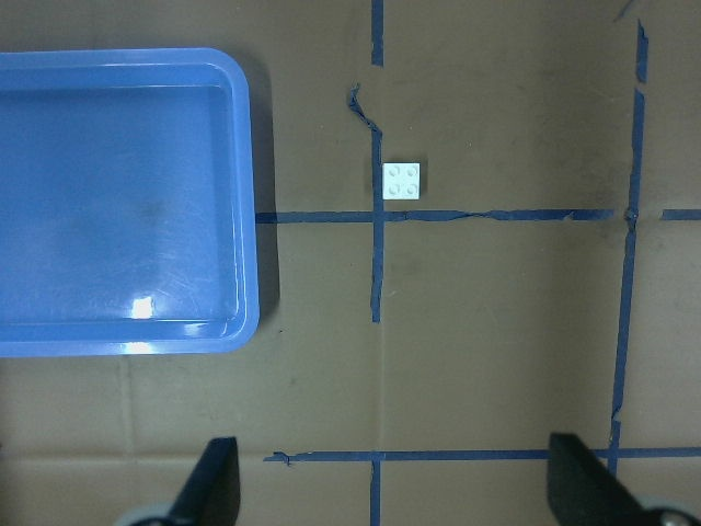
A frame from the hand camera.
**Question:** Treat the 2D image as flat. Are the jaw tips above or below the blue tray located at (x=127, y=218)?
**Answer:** Below

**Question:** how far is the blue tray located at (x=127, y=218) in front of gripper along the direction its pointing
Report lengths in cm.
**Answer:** 32.2 cm

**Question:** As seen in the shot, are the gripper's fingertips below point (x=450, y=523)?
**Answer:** No

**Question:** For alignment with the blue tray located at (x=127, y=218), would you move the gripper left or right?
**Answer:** Left

